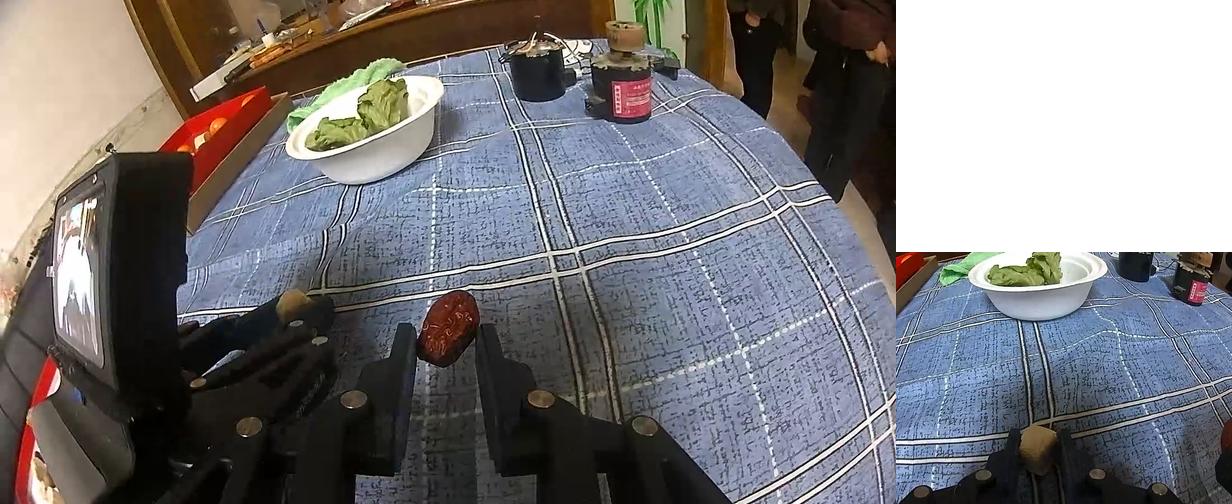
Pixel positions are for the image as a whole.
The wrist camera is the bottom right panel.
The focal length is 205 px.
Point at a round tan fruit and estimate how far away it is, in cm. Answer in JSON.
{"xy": [1037, 447], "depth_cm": 10.1}
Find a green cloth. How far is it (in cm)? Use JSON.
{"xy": [974, 260], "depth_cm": 31.9}
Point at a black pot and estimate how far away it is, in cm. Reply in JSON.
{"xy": [1135, 262], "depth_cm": 24.6}
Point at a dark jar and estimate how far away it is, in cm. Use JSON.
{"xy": [1193, 285], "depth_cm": 20.2}
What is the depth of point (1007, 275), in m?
0.190
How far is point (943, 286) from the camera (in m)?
0.318
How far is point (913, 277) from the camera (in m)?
0.301
